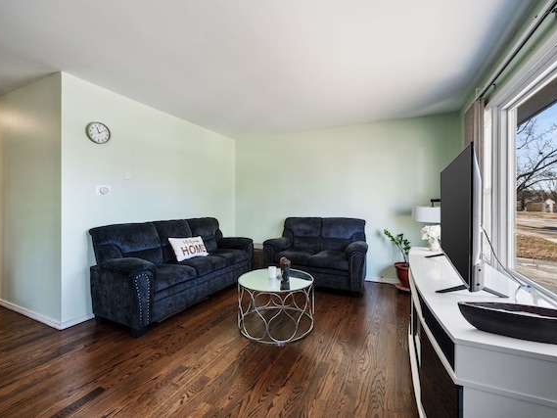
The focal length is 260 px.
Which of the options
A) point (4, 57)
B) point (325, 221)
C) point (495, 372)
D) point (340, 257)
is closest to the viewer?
point (495, 372)

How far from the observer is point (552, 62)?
1.46 metres

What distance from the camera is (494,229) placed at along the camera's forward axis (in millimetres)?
2114

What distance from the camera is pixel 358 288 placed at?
3121mm

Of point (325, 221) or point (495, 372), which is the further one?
point (325, 221)

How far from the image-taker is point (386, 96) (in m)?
2.88

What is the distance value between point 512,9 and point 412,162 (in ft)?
7.25

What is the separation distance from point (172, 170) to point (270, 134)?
5.92 feet

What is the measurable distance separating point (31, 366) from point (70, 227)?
117 cm

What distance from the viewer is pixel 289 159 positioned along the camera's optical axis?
4465 mm

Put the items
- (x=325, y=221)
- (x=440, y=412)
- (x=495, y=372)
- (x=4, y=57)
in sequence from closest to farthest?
(x=495, y=372) < (x=440, y=412) < (x=4, y=57) < (x=325, y=221)

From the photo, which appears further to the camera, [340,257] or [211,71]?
[340,257]

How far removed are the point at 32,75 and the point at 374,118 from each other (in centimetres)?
390

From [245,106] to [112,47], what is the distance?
1.48 m

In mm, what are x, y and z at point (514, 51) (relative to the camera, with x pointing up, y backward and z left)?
(1010, -1602, -1516)

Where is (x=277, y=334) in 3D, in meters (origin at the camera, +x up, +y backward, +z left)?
(-1.12, -2.30, 0.00)

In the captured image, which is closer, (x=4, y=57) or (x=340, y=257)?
(x=4, y=57)

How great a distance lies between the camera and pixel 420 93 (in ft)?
9.13

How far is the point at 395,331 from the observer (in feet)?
7.63

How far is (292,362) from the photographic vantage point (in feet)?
6.19

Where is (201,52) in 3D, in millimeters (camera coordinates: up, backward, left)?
(1259, -2087, 615)

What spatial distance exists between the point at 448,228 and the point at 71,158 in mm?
3307

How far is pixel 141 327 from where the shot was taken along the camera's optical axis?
7.44 feet
